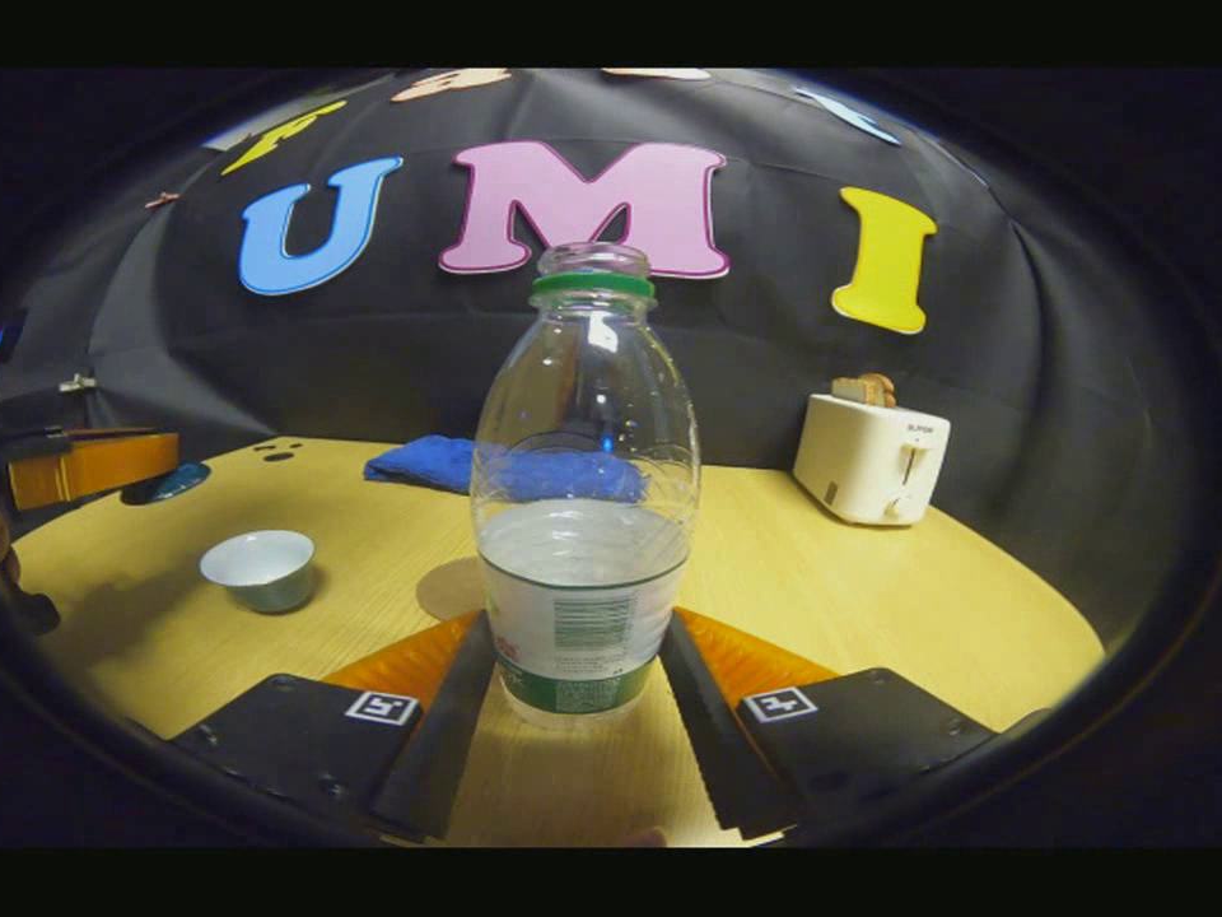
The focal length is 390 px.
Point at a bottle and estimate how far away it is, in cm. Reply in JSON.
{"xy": [587, 466], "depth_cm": 9.0}
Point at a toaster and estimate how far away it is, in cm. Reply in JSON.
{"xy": [870, 447], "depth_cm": 35.2}
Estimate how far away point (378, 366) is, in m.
0.531
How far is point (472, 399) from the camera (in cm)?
56.0
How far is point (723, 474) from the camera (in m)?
0.550
